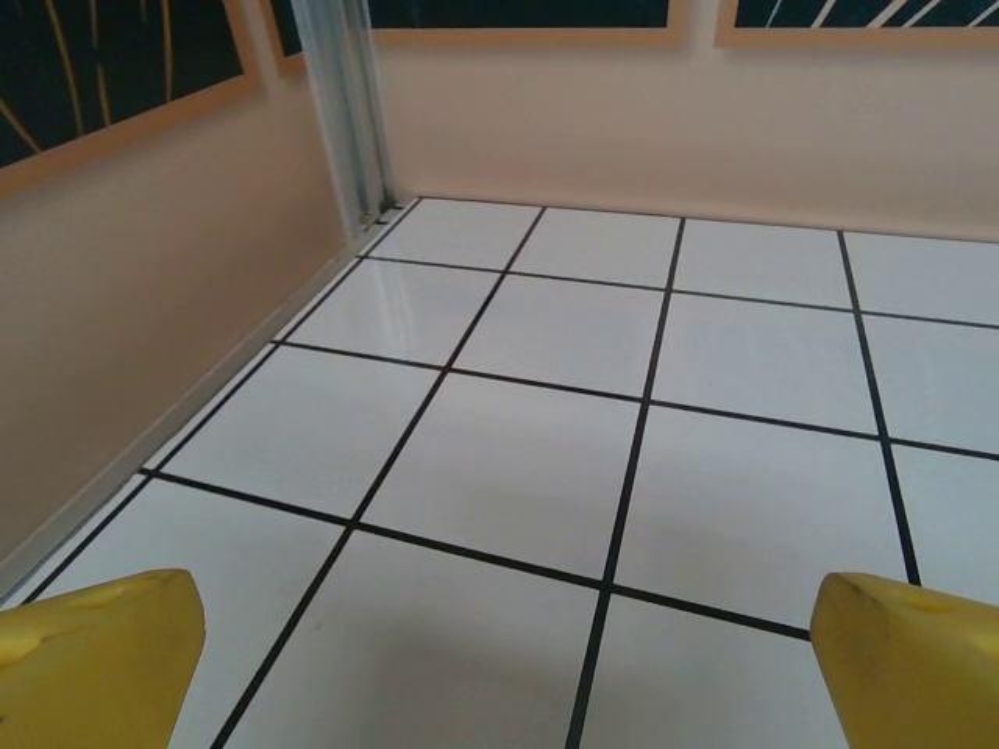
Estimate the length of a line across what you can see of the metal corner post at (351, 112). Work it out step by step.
Physical span ≈ 5.2 cm
Edges: (319, 120), (380, 105)
Span in pixels = √((380 − 319)² + (120 − 105)²) = 63 px
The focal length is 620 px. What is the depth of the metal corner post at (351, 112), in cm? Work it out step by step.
Distance from the camera = focal length × physical span ÷ span in pixels = 620 × 5.2 ÷ 63 = 51.2 cm
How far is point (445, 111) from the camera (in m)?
0.483
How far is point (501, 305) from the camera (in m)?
0.358
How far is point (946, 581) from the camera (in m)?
0.206
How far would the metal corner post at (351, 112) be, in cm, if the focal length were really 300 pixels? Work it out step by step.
Distance from the camera = focal length × physical span ÷ span in pixels = 300 × 5.2 ÷ 63 = 24.8 cm
